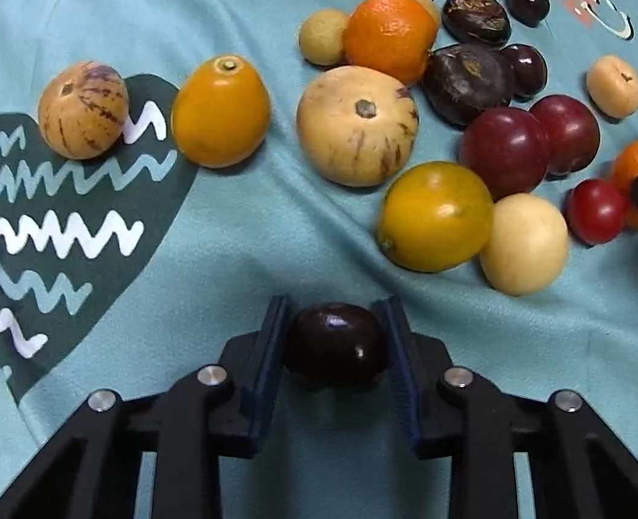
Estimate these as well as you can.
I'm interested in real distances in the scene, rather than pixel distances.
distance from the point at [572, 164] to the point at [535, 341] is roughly 8.5 cm
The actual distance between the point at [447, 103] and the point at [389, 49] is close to 3.6 cm.
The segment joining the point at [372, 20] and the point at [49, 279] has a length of 16.7 cm.
